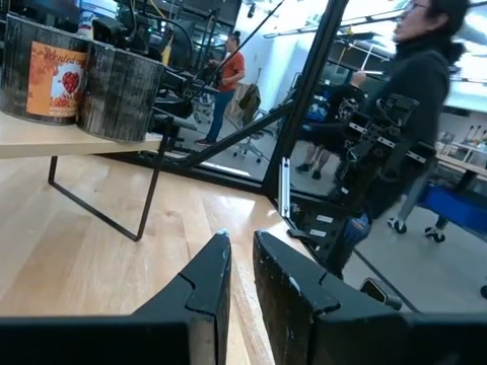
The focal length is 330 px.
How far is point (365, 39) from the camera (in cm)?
472.2
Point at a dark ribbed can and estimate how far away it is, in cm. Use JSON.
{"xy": [45, 51], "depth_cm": 30.0}
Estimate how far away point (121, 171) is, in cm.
68.3
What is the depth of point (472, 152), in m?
3.743
